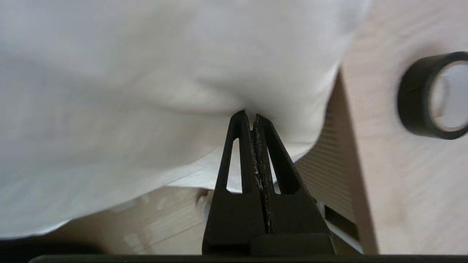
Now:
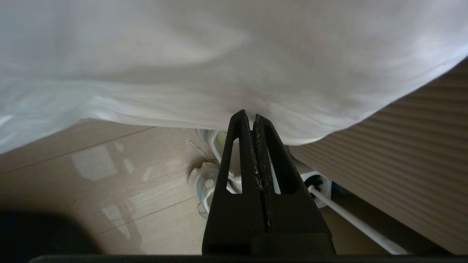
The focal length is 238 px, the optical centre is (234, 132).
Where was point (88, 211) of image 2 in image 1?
[112, 239]
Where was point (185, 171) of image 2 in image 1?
[194, 199]
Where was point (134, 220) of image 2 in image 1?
[151, 245]
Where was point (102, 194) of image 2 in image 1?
[123, 224]
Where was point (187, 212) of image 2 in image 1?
[197, 237]
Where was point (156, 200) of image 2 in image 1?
[170, 227]
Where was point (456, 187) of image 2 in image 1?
hidden
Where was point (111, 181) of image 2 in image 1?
[131, 212]
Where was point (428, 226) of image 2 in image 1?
hidden
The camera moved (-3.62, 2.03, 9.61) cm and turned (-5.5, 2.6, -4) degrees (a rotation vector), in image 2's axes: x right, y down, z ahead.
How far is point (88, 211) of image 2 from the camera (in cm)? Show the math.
In image 1: (112, 239)
Lens distortion: small
Without the rotation = (112, 239) rotated by (5.5, -2.6, 4) degrees = (96, 206)
Disparity in x = 96 - 88 = 8 px, too small to triangulate
Depth by eye ≈ 56.8 cm
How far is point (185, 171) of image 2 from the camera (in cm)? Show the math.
In image 1: (194, 199)
Lens distortion: small
Without the rotation = (194, 199) rotated by (5.5, -2.6, 4) degrees = (180, 172)
Disparity in x = 180 - 185 = -5 px, too small to triangulate
Depth by eye ≈ 62.7 cm
